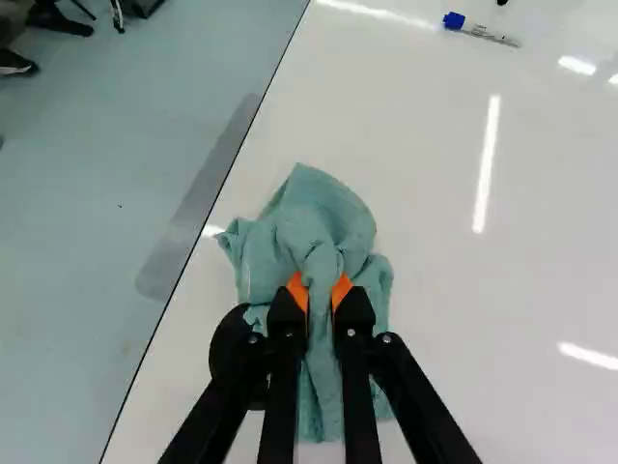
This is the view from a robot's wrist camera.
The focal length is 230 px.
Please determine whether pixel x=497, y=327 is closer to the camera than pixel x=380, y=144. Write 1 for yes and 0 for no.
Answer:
1
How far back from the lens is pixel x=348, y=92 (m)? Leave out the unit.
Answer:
0.295
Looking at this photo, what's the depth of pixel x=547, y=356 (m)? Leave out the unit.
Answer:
0.203
